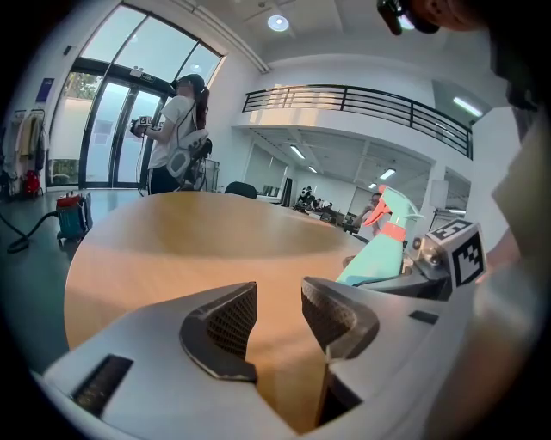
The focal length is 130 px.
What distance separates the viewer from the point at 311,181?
19.998ft

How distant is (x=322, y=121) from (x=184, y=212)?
2935mm

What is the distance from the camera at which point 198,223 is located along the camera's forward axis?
307 millimetres

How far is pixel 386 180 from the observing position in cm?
379.0

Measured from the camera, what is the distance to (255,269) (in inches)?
8.54

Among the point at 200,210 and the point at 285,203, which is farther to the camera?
the point at 285,203

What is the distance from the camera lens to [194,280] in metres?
0.15

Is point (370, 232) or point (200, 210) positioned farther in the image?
point (370, 232)

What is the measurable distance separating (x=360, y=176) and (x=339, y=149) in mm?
2009

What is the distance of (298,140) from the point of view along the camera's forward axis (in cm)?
352.2

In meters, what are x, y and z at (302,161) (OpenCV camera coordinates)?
(1.114, -2.398, 5.269)

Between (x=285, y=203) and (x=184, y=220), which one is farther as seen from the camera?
(x=285, y=203)

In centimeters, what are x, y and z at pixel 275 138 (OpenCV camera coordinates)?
(-2.4, -285.4, 426.8)

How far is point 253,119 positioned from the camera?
9.779 ft

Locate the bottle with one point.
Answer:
(379,259)

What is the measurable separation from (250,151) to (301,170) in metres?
2.87

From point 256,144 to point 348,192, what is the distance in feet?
14.37

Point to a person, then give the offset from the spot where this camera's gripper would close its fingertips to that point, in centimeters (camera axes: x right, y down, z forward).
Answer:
(176, 130), offset (-64.9, -61.9, 51.0)

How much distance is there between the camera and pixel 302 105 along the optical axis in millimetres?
2527
